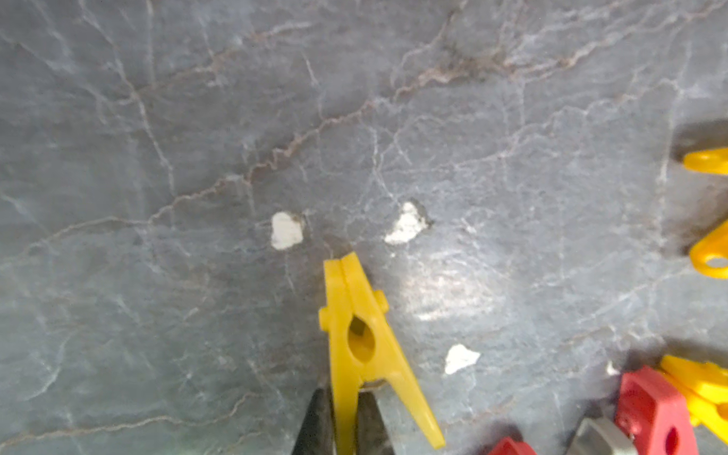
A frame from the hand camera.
Measure how far the surface at (x=702, y=176) and the surface at (x=272, y=18) are from each other. In centimeters, please.
Answer: 11.6
Is the surface at (x=470, y=61) set back farther from the camera than the surface at (x=702, y=176)? Reply YES or NO.
Answer: NO
What's the z-distance of the surface at (x=113, y=170) from the camera? In centimeters, please.
Answer: 7.3
Distance of the surface at (x=272, y=18) from the lens? In centimeters, please.
Answer: 7.0
How far apart, point to point, are the surface at (x=692, y=274) and the surface at (x=611, y=39)? In centimeters, please.
Answer: 6.9
